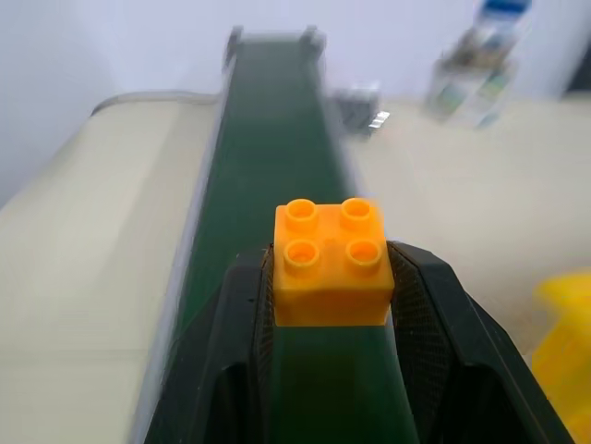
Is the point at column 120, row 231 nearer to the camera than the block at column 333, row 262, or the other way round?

Going with the block at column 333, row 262.

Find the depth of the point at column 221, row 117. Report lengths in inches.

Depth: 11.4 inches.

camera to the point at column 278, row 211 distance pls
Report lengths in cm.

I'd estimate 10.7 centimeters.

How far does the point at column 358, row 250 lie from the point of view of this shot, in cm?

The camera is 9.3 centimeters from the point at column 358, row 250.

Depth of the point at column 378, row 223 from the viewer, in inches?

4.0 inches.

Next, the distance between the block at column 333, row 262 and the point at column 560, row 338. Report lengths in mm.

I'd say 108 millimeters.

